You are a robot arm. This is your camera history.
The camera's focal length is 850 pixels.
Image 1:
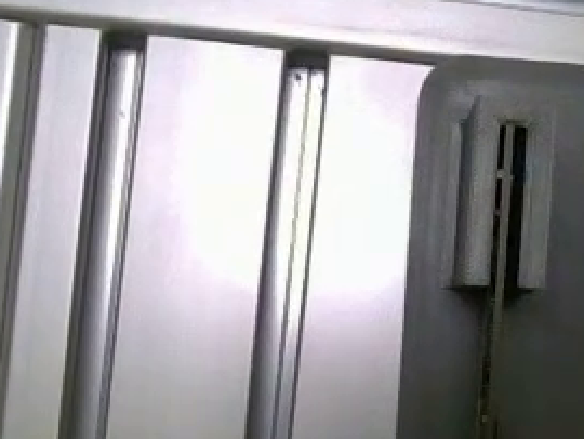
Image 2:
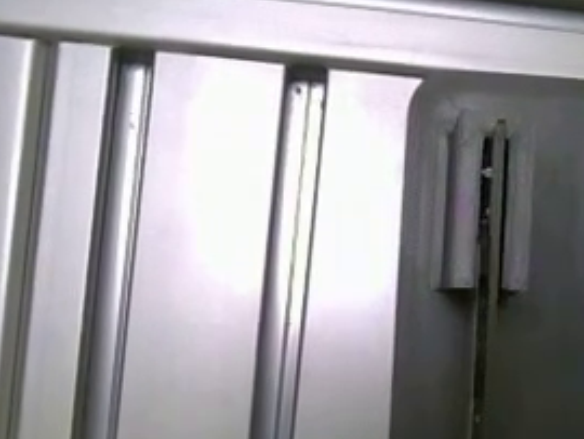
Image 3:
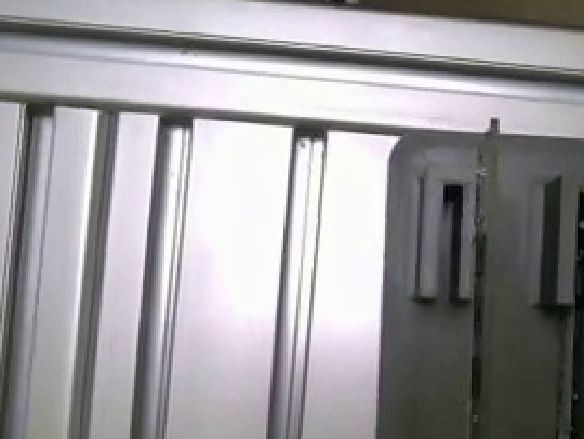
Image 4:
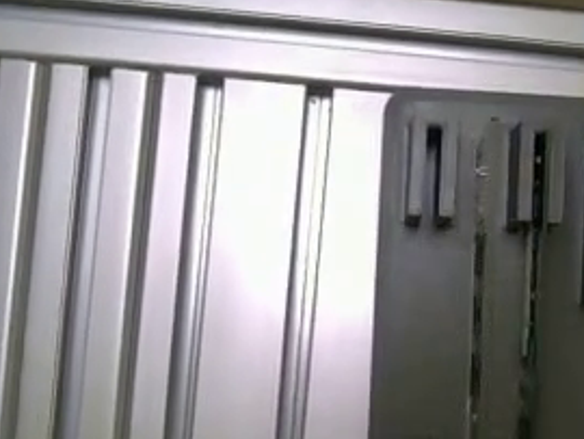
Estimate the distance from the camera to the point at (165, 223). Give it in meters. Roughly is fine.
around 0.31 meters
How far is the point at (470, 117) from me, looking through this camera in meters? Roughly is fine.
around 0.30 meters
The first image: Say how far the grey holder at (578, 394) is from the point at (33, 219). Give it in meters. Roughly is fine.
around 0.12 meters
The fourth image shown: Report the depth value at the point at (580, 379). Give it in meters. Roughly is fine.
around 0.28 meters
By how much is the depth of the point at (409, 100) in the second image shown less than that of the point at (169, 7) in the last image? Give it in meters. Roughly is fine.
0.13 meters
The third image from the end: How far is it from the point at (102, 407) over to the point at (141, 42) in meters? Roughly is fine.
around 0.08 meters
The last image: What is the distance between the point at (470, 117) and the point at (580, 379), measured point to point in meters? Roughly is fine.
around 0.10 meters
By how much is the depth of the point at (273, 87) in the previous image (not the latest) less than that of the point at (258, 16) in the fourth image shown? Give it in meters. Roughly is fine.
0.06 meters
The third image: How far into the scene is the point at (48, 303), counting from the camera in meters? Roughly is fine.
around 0.26 meters
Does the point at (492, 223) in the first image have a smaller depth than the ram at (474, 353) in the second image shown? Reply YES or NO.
YES
